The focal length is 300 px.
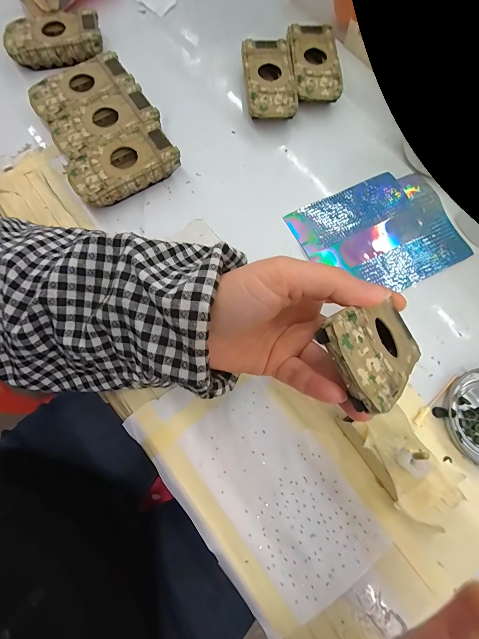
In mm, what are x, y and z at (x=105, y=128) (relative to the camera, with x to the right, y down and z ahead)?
(-126, -180, 281)

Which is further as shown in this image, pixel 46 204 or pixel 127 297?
pixel 46 204

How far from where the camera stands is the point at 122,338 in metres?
0.176

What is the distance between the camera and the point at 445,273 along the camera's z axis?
28.5 centimetres

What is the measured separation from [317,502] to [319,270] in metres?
0.179

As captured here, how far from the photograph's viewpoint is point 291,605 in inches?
8.10

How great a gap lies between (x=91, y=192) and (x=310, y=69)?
0.843 ft

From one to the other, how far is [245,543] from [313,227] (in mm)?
268

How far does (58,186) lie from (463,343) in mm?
399

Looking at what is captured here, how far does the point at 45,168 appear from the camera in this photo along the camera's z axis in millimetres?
296

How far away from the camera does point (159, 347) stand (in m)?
0.163

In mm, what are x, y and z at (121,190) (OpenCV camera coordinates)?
(-107, -117, 271)

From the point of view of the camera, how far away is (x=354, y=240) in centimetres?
28.4

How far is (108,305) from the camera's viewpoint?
168 mm

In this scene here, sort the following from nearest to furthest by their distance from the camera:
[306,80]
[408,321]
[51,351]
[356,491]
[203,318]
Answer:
[203,318], [51,351], [356,491], [408,321], [306,80]

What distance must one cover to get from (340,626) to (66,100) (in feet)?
1.604

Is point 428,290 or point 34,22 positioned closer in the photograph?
point 428,290

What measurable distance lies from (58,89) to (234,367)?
0.323m

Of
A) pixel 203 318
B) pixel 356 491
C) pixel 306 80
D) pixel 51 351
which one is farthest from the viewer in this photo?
pixel 306 80

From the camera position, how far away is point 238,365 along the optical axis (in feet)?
0.625

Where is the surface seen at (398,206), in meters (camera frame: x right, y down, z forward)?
(0.159, -0.112, 0.297)

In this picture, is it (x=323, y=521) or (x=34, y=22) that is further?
(x=34, y=22)

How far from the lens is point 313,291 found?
0.500 ft
